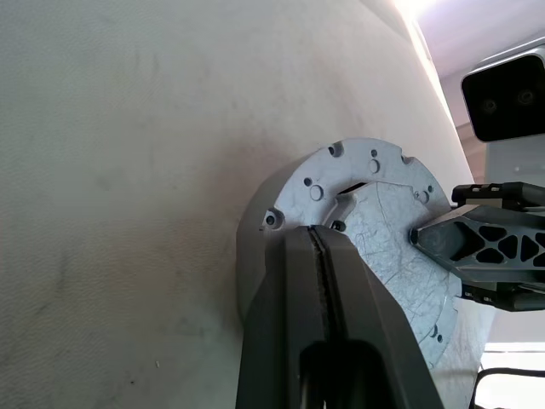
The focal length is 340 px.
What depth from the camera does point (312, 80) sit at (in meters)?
0.213

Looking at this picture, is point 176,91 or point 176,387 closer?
point 176,387

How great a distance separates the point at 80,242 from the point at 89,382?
0.114 ft

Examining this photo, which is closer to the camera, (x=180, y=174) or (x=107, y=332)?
(x=107, y=332)

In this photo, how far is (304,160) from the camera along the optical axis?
0.115m

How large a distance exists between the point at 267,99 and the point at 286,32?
0.214 ft

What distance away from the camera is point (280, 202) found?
0.352ft

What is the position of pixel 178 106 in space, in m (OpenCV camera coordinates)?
(-0.036, -0.038, 0.126)

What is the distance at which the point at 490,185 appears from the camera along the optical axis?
6.19 inches

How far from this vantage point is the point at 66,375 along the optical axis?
0.256 ft

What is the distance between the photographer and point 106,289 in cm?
9.0

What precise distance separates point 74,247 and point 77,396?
3.6 cm

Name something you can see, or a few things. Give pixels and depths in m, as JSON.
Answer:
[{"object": "lid", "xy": [383, 231], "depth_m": 0.118}]

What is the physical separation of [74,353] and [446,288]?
0.128 m

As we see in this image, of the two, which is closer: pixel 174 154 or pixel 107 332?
pixel 107 332

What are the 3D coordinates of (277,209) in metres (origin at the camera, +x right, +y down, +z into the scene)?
(0.001, 0.001, 0.106)

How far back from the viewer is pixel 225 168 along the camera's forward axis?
13.2 centimetres

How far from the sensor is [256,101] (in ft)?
0.530
